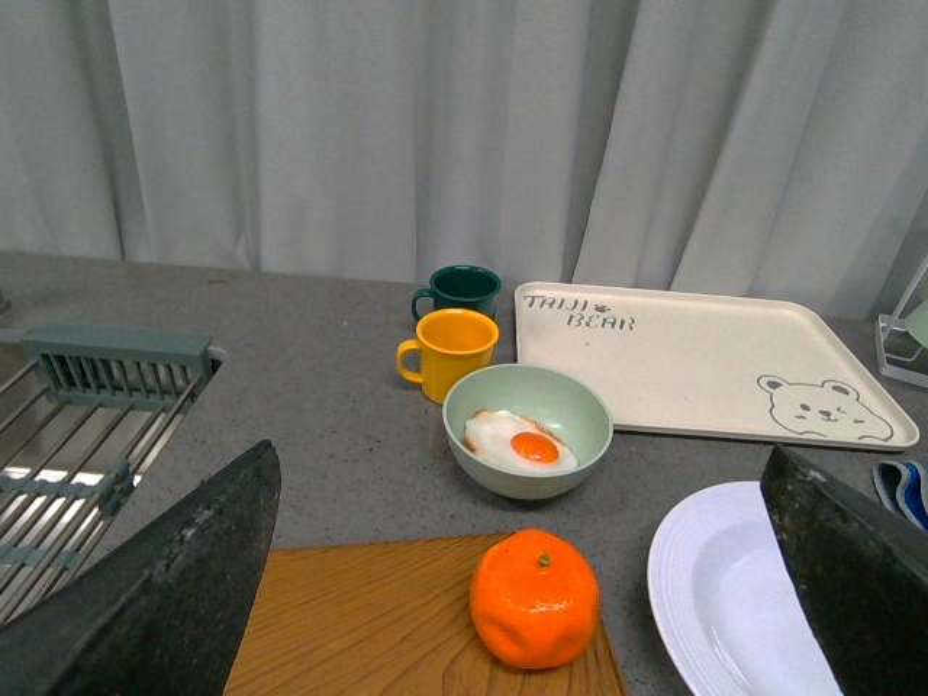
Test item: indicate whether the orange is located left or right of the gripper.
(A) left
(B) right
B
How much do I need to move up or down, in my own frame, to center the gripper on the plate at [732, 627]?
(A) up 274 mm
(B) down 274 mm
B
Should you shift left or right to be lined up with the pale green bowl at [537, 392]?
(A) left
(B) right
B
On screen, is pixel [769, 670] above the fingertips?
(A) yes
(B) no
B
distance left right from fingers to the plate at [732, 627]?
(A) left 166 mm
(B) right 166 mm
B
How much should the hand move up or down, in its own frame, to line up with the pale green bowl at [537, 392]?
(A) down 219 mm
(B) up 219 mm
A
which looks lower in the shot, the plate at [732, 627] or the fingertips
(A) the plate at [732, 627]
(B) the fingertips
A
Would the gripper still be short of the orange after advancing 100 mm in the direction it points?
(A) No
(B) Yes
B
